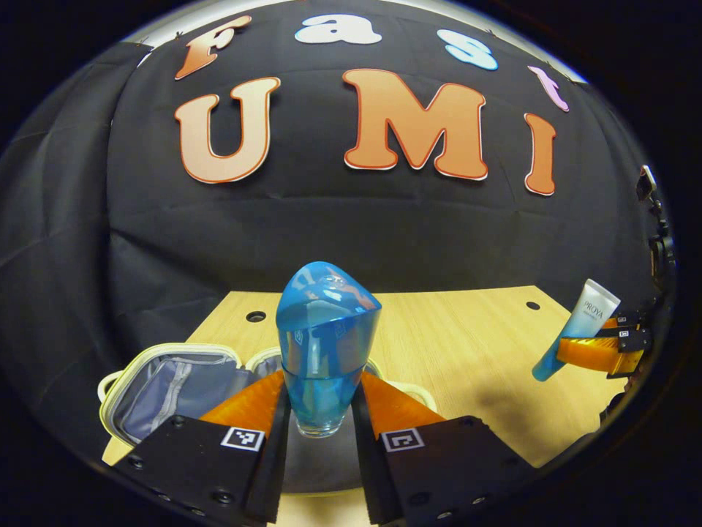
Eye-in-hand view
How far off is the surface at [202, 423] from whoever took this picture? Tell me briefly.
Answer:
The z-distance from the camera to the surface at [202, 423] is 0.057 m.
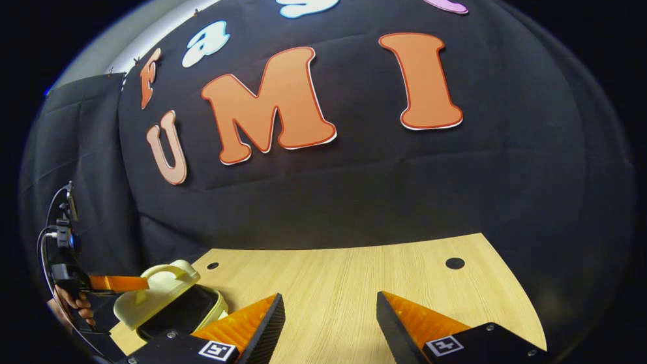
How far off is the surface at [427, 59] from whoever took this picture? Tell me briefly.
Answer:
The z-distance from the camera to the surface at [427, 59] is 0.378 m.
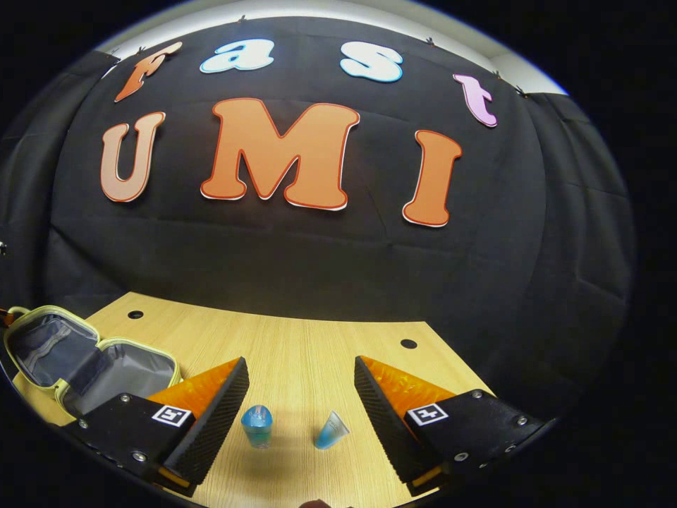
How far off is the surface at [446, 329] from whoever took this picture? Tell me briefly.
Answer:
The z-distance from the camera to the surface at [446, 329] is 0.758 m.
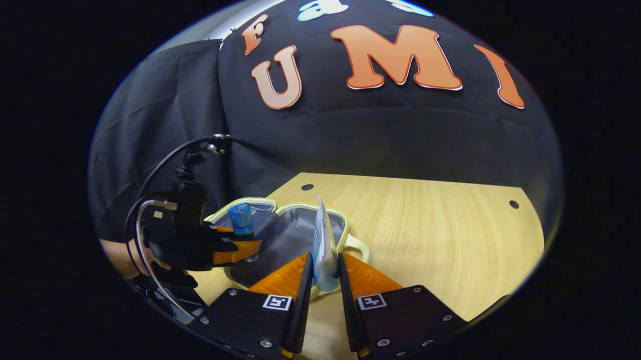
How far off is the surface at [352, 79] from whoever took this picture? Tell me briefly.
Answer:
The z-distance from the camera to the surface at [352, 79] is 0.398 m.
